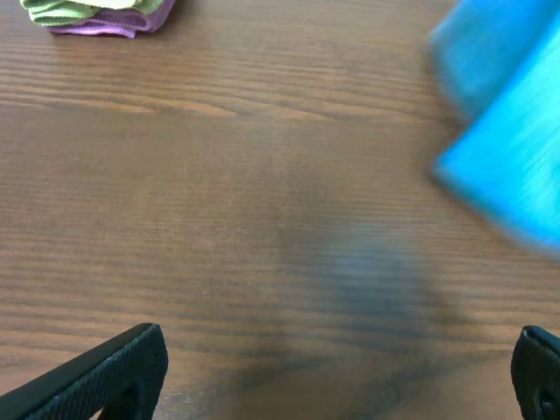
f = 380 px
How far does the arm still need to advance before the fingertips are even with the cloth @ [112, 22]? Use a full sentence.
In the pointing direction, the distance still to close between the jaws and the cloth @ [112, 22] is 28.9 centimetres.
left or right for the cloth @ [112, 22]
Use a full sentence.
With respect to the fingers, the cloth @ [112, 22] is located on the left.
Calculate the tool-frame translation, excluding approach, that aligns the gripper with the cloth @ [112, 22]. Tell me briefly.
Go 19.3 centimetres to the left and 7.5 centimetres up.
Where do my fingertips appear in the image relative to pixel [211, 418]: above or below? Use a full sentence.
In the image, the fingertips are above pixel [211, 418].
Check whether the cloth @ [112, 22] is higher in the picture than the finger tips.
Yes.
